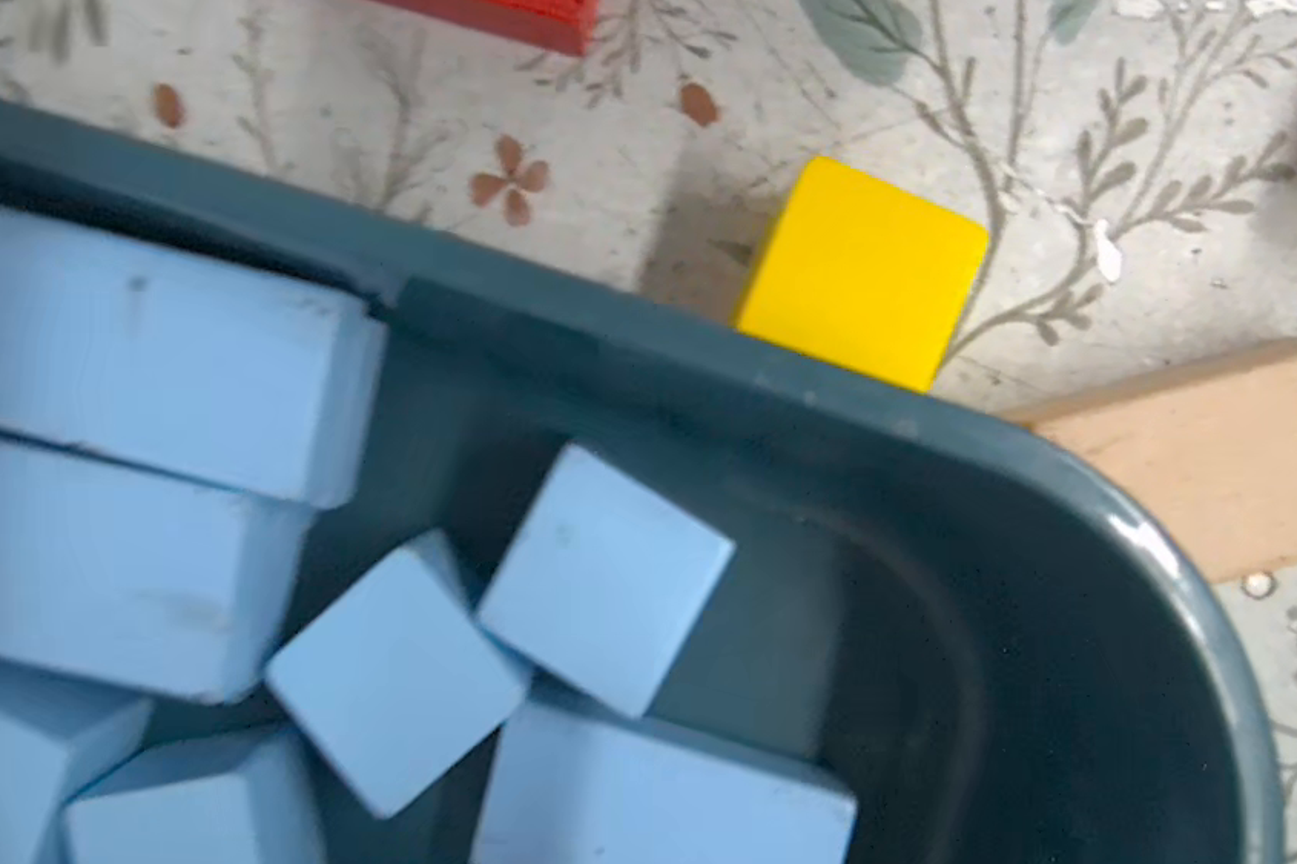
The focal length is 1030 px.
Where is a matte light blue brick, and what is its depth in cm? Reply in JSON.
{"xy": [3, 548], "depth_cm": 15.3}
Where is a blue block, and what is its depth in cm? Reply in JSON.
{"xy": [157, 356], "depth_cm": 14.8}
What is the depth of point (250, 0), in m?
0.178
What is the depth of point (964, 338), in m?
0.177
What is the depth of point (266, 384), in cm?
14.8
